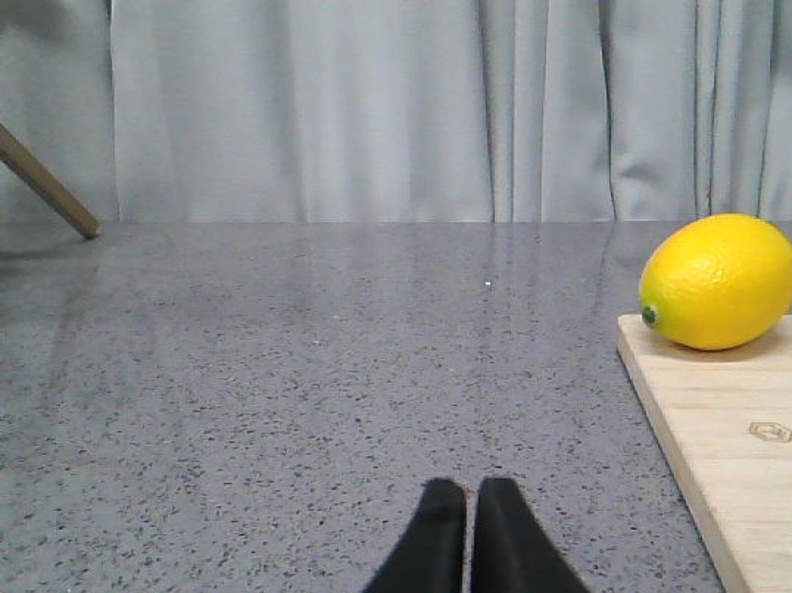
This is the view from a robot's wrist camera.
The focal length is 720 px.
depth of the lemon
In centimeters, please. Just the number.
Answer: 34.6
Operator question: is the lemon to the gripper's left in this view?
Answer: No.
